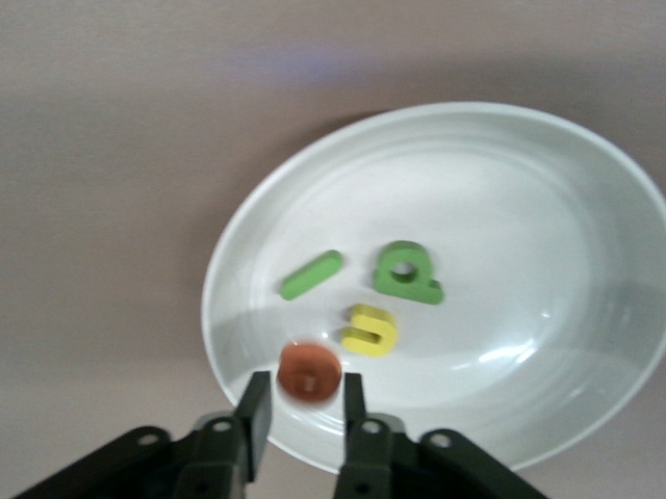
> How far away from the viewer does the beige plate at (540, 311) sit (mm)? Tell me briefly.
Maybe 190 mm.
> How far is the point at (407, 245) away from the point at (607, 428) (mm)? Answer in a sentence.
My estimate is 173 mm.
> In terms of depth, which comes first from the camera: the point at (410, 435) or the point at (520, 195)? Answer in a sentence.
The point at (520, 195) is closer.
